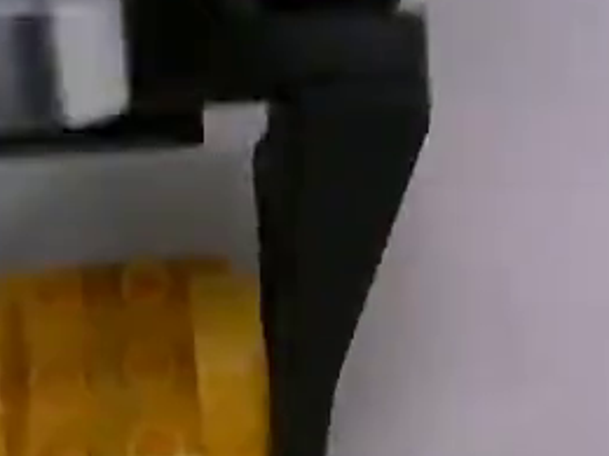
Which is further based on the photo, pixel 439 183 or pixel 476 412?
pixel 439 183

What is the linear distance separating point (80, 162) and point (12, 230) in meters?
0.023

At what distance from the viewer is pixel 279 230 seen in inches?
5.58

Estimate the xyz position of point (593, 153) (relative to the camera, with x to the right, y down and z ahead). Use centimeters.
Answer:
(6.6, -1.7, 21.6)

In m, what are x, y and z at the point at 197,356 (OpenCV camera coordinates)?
(-0.017, 0.021, 0.148)

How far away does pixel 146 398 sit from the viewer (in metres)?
0.151

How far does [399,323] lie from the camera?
0.620 ft

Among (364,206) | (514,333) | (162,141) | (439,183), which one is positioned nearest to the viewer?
(364,206)

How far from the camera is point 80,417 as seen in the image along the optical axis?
0.149m

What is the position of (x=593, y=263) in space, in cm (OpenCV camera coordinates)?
(6.1, 0.8, 19.9)

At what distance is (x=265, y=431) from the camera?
15.1cm

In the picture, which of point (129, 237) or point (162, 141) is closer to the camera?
point (162, 141)

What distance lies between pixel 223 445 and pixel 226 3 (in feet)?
0.229

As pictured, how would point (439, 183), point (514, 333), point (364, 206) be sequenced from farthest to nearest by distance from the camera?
point (439, 183)
point (514, 333)
point (364, 206)

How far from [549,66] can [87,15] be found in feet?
0.604

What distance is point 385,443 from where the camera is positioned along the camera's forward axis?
0.571 feet

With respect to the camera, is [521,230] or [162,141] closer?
[162,141]

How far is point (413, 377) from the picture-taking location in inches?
7.17

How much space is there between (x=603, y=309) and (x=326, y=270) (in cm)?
8.1

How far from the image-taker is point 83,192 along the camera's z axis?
0.205 m

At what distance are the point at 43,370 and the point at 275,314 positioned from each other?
4.2 centimetres

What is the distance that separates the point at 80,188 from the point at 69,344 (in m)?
0.060

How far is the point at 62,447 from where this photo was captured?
0.146 meters
